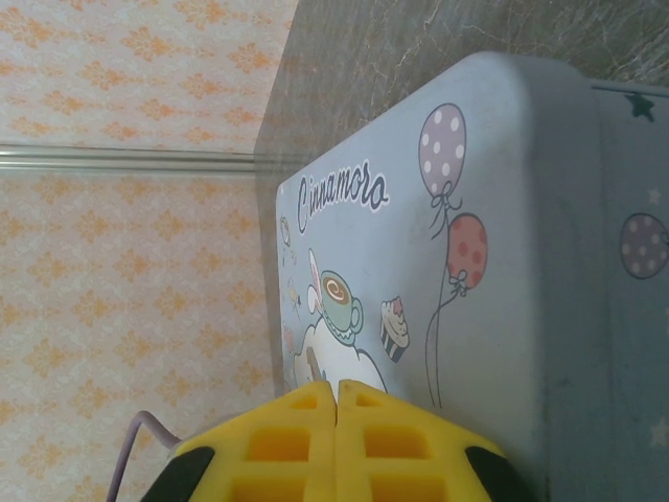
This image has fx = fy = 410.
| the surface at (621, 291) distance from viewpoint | 6.7 cm |
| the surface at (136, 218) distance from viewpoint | 72.6 cm |
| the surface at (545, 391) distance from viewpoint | 6.1 cm |
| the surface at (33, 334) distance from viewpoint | 63.2 cm |
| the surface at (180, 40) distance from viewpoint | 49.2 cm |
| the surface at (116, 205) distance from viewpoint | 71.9 cm |
